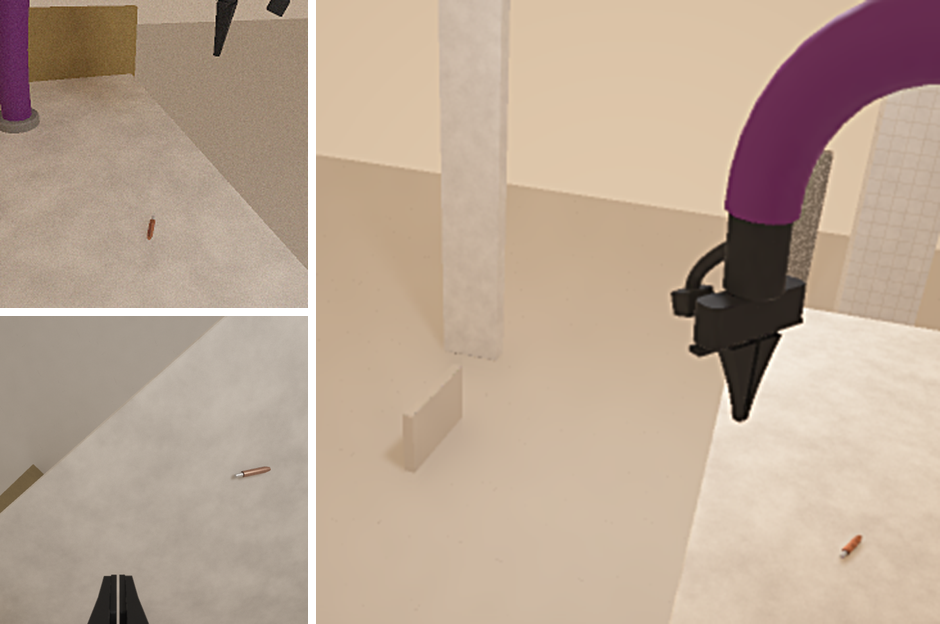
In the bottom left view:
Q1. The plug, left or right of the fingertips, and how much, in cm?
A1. Right 18.1 cm.

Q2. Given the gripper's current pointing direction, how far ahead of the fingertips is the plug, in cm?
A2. Roughly 21.9 cm.

